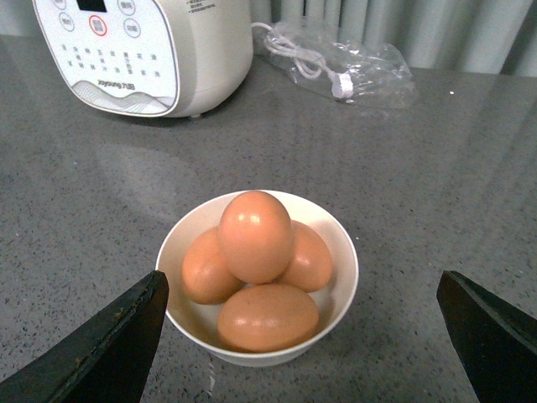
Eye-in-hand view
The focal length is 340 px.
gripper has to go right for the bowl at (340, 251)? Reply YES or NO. YES
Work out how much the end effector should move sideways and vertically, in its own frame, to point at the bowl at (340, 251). right: 3.6 centimeters, down: 6.0 centimeters
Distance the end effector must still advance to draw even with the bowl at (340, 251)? 9.1 centimeters
